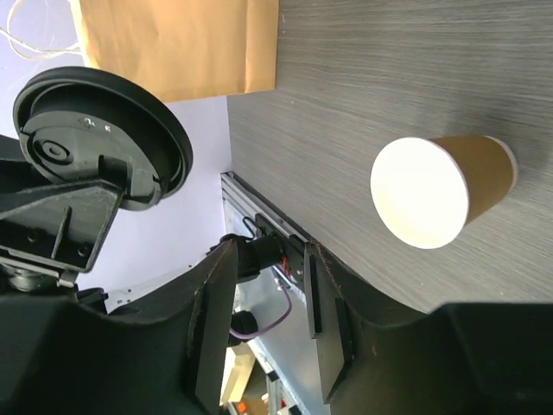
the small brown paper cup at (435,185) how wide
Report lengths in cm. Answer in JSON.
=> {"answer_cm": 7.7}
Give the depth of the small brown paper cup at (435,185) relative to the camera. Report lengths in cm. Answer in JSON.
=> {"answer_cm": 24.5}
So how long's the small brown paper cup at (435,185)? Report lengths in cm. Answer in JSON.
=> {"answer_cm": 11.0}
